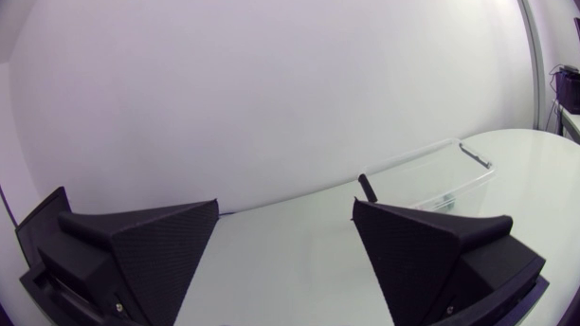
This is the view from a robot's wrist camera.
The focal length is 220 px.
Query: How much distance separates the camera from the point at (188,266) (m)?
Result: 0.072 m
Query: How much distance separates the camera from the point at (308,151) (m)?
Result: 0.729 m
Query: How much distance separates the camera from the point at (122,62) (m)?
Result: 0.569 m
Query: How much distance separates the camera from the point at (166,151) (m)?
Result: 0.721 m
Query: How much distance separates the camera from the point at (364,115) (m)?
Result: 0.679 m
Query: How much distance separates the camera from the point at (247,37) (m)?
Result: 0.573 m
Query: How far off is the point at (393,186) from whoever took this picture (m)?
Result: 0.647 m
